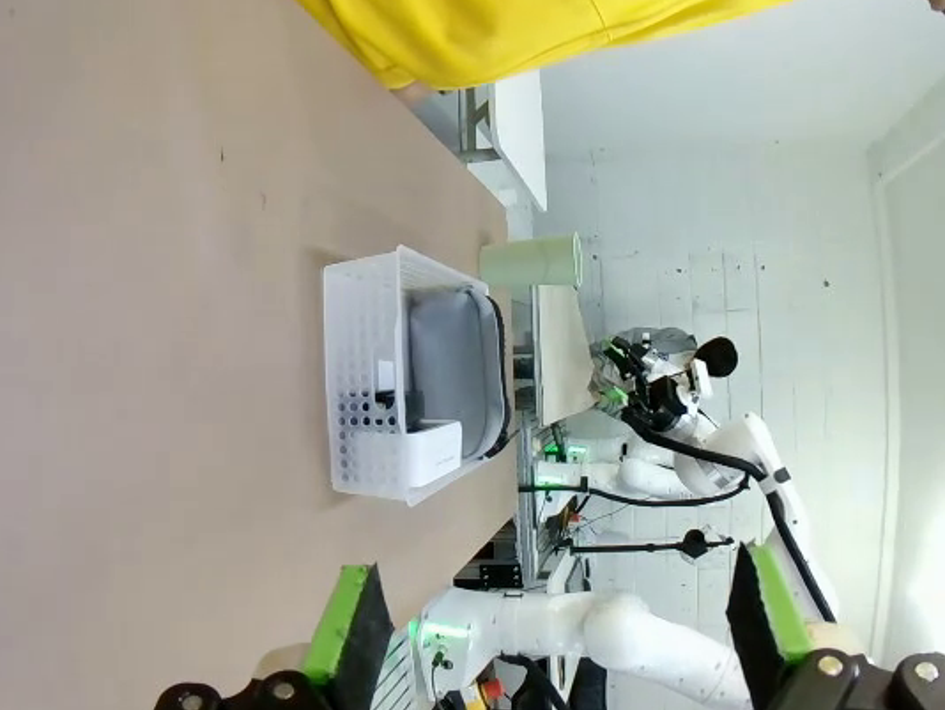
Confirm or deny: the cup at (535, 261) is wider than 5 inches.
no
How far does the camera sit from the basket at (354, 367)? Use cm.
About 52.1 centimetres.
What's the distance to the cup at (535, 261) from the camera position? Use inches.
It's about 38.9 inches away.
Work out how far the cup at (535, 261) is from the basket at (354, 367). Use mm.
I'd say 530 millimetres.
